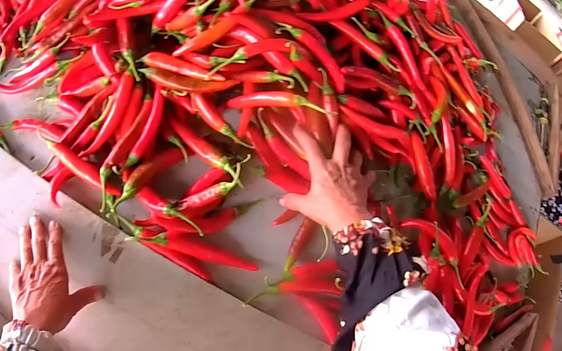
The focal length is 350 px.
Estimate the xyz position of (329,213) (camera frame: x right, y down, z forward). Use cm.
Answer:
(5.7, 4.4, 40.8)

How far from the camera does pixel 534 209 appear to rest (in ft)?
2.177

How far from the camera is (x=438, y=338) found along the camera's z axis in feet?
0.884

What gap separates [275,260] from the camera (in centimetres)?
46.1

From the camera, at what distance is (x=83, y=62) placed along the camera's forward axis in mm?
434

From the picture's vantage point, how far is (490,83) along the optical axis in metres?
0.734

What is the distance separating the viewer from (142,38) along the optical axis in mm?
469

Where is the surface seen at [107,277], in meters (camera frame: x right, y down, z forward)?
(-0.217, 0.120, 0.387)

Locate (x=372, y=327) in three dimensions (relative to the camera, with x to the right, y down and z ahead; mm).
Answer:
(89, 145, 310)

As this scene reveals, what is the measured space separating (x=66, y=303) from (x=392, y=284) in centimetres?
34.4

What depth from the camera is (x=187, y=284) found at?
1.360ft

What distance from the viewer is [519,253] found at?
57.5cm

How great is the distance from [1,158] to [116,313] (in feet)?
0.939

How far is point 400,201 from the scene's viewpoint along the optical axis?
1.784 feet
